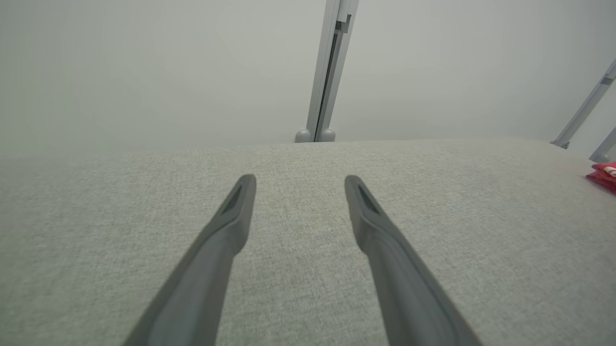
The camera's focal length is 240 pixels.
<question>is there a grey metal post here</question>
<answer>yes</answer>
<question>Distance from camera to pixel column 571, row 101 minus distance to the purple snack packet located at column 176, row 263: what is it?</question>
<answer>not in the image</answer>
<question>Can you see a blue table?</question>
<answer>no</answer>
